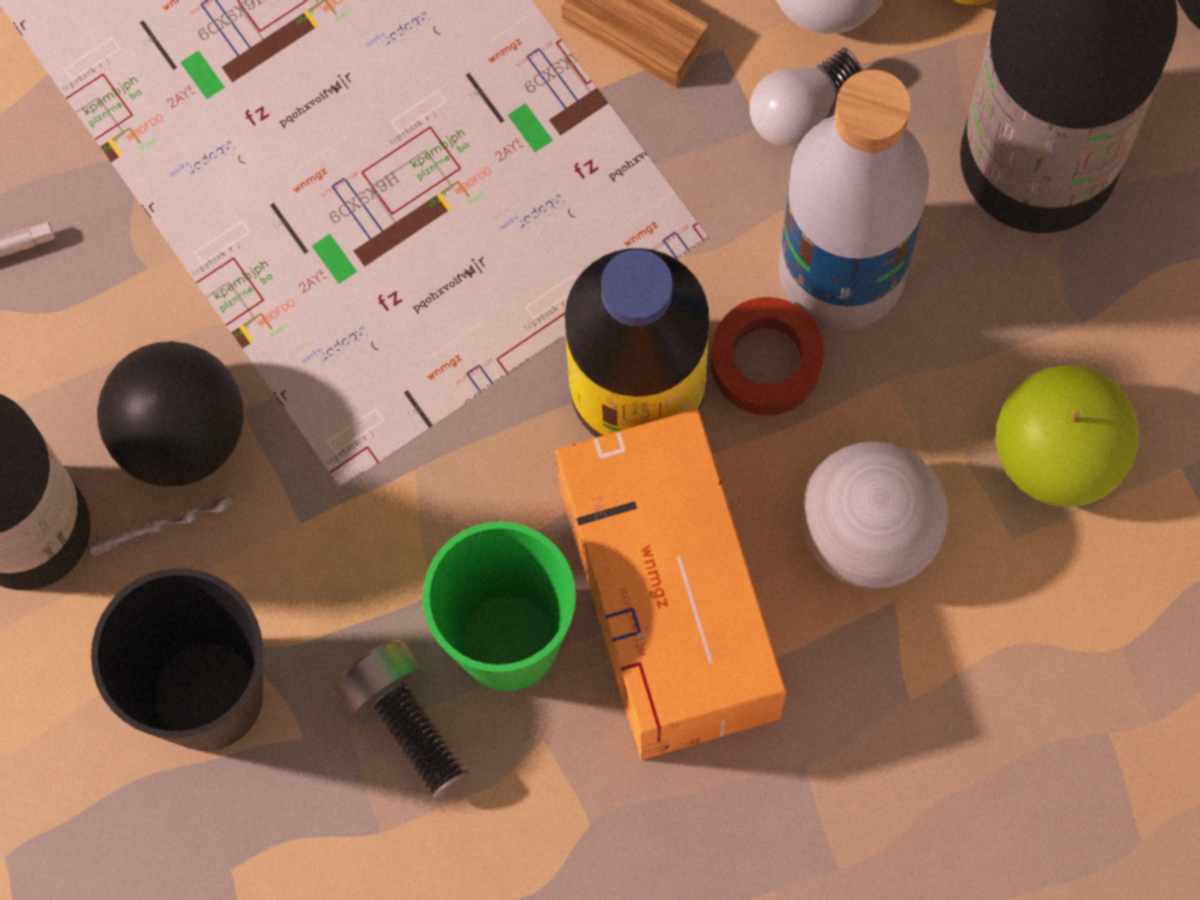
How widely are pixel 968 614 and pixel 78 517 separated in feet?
1.341

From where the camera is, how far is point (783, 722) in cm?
160.6

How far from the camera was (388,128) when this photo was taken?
1676 millimetres

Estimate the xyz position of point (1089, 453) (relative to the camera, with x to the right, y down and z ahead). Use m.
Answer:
(0.219, 0.002, 1.576)

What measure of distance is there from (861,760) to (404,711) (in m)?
0.209

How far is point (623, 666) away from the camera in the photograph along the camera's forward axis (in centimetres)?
153.6

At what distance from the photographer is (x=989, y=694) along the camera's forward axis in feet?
5.274

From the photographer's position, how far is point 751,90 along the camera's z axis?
5.508ft

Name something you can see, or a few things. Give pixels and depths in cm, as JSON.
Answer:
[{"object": "bulb", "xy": [799, 98], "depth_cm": 163.9}, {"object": "bottle", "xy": [635, 340], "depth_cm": 150.3}]

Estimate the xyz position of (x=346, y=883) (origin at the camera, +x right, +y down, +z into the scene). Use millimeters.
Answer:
(-115, 196, 1591)

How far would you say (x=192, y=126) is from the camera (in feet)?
5.504

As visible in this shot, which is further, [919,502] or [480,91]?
[480,91]

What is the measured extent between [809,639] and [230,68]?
0.390m

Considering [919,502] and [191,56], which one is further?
[191,56]

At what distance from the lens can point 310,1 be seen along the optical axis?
66.62 inches

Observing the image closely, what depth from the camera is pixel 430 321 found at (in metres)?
1.653
